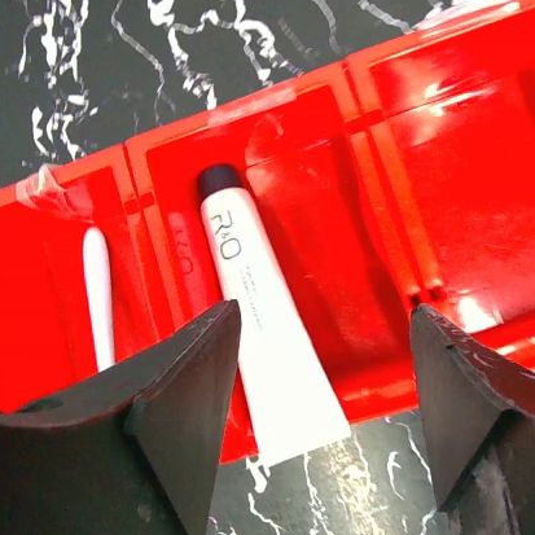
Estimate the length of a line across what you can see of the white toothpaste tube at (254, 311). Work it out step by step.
Actual size ~ 16.8 cm
Edge pixels: (202, 171), (307, 451)
Size in pixels = sqrt((307 - 202)**2 + (451 - 171)**2) = 299 px
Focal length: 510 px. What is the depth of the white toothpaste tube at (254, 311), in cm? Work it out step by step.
Depth = focal length * actual size / size in pixels = 510 * 16.8 / 299 = 28.7 cm
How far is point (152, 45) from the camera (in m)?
0.35
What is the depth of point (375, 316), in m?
0.31
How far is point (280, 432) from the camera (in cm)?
25.5
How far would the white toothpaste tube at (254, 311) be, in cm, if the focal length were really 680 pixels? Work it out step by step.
Depth = focal length * actual size / size in pixels = 680 * 16.8 / 299 = 38.2 cm
